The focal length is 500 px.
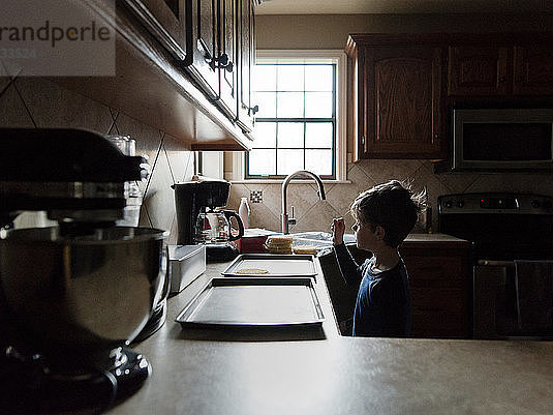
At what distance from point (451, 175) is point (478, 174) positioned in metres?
0.19

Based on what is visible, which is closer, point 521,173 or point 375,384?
point 375,384

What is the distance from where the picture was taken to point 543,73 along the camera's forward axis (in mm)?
3317

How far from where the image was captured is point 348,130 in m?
3.85

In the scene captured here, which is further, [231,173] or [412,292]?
[231,173]

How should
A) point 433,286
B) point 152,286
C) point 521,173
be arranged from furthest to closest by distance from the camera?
point 521,173, point 433,286, point 152,286

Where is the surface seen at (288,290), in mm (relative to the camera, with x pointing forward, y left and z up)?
(1406, -34, -230)

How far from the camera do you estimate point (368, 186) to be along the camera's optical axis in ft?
12.4

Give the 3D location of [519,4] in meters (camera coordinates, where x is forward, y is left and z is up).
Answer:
(3.62, -1.73, 1.44)

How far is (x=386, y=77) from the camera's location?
3.36m

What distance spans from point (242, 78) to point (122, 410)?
4.59ft

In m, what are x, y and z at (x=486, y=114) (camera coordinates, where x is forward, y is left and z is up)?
(3.27, -1.35, 0.60)

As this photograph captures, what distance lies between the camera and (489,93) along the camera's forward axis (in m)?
3.32

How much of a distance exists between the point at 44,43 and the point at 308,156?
3310mm

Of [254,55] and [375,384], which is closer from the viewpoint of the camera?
[375,384]

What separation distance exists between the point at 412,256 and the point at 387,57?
1.33m

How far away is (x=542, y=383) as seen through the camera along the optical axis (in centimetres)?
70

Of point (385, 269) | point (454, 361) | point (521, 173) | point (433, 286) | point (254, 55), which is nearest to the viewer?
point (454, 361)

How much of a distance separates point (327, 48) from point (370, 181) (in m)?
1.06

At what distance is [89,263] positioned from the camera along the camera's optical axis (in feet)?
1.85

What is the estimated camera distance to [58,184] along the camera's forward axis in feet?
1.91

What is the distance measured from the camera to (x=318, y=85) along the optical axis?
12.9ft

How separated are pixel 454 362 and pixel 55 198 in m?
0.62
